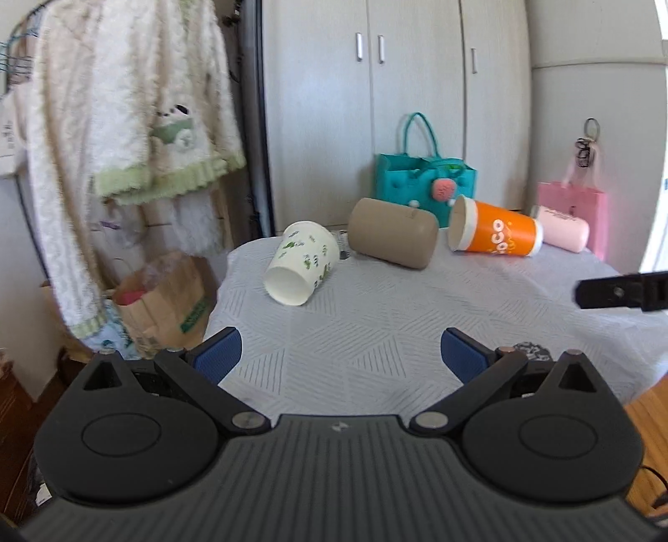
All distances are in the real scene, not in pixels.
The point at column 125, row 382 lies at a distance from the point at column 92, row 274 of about 79.0 centimetres.
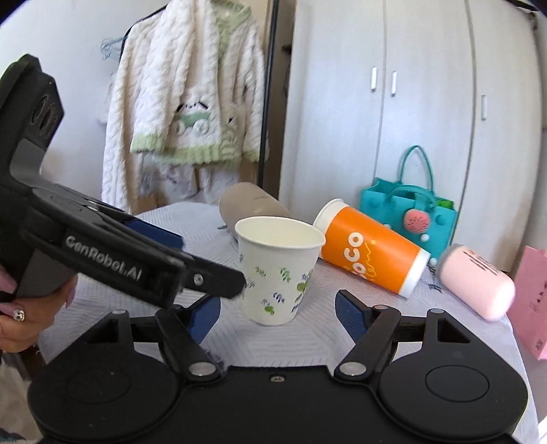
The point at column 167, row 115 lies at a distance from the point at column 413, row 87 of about 80.3 centimetres.
